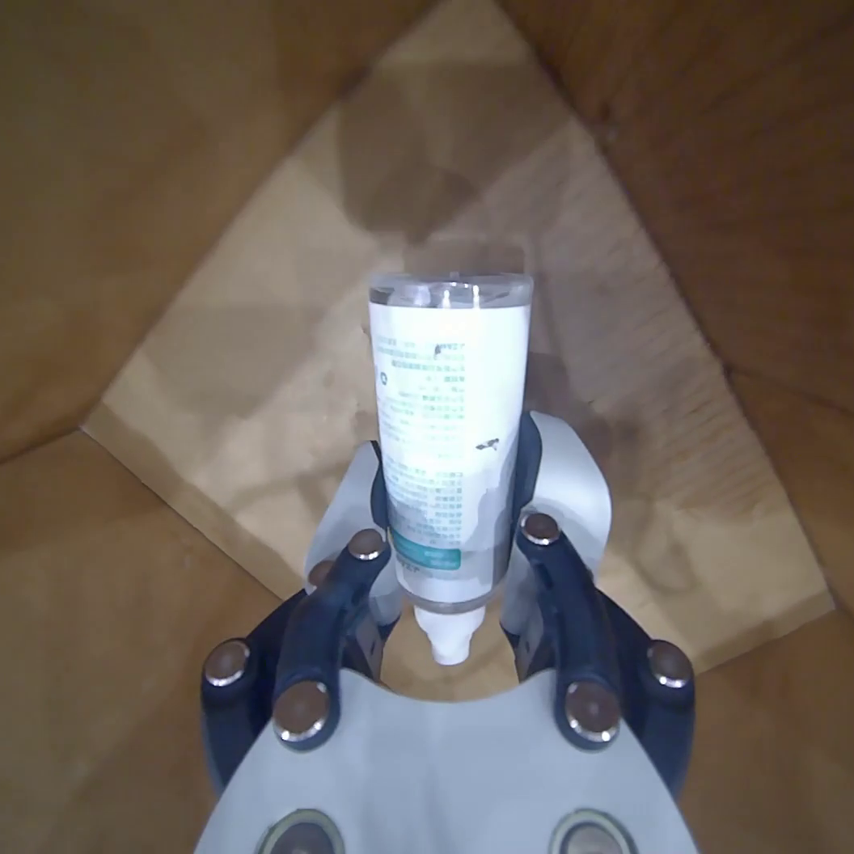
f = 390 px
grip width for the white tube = 34 mm
